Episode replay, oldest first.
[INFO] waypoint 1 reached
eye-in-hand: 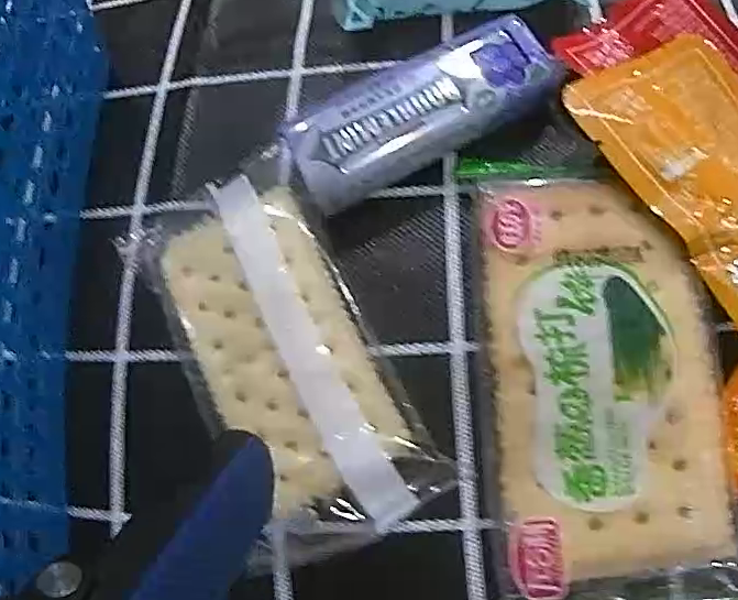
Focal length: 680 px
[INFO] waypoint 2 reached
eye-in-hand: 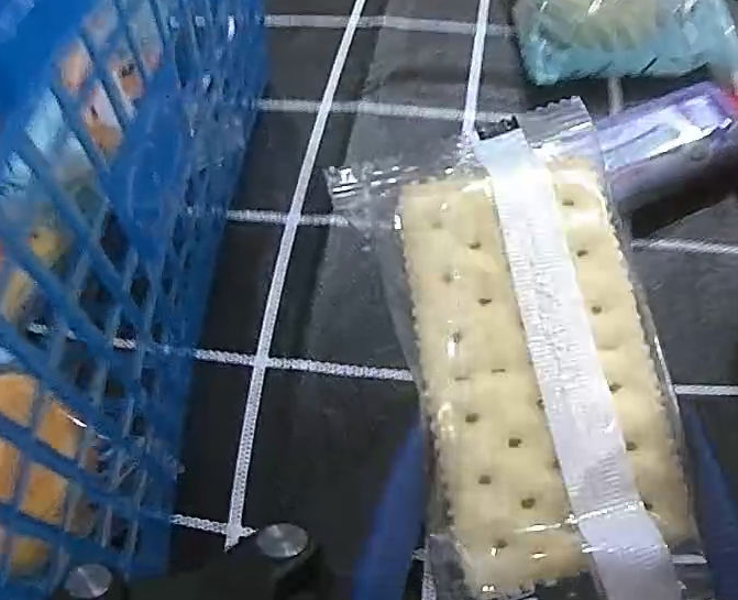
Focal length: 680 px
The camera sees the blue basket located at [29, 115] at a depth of 7.5 centimetres.
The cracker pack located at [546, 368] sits 11.4 centimetres from the camera.
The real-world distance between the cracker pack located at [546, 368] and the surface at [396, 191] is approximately 4.6 centimetres.
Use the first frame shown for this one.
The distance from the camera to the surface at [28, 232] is 17.6 centimetres.
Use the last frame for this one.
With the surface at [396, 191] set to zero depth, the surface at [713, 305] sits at 4.5 centimetres.
